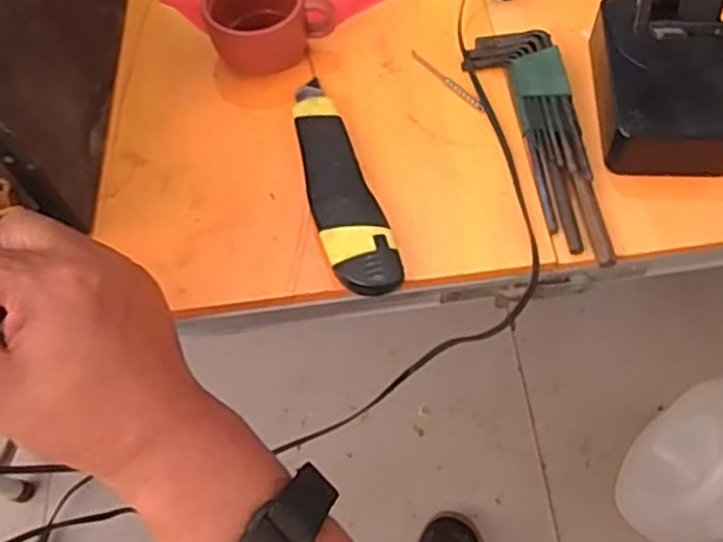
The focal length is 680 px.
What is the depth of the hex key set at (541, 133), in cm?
42.4
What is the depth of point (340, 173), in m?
0.402
